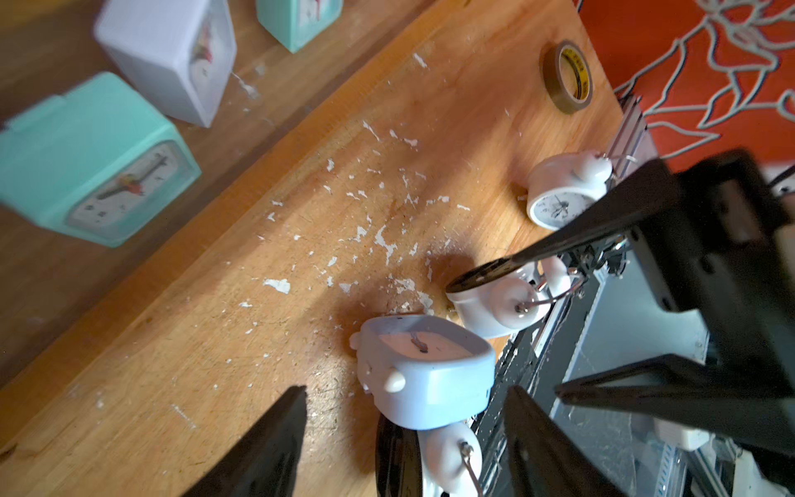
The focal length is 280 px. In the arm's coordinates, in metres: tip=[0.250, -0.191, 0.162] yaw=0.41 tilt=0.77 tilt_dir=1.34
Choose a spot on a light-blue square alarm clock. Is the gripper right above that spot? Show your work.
Light-blue square alarm clock: at (97, 162)
Going straight down, the gripper lands at: (310, 331)
Error right in the image ≈ -0.102 m
Error up in the image ≈ 0.081 m
Image right, in the arm's axes = (cos(yaw), sin(yaw)) = (cos(0.41), sin(0.41)) = (0.917, 0.399)
Image up, in the arm's axes = (-sin(yaw), cos(yaw)) = (-0.399, 0.917)
Move = error right × image right + error up × image up = -0.102 × (0.917, 0.399) + 0.081 × (-0.399, 0.917) = (-0.126, 0.034) m
Goal = tip + move = (0.250, -0.191) + (-0.126, 0.034) = (0.124, -0.157) m
Length of the move = √((-0.126)² + 0.034²) = 0.131 m
Lined up (within 0.02 m)? 0.131 ≥ 0.02, so no
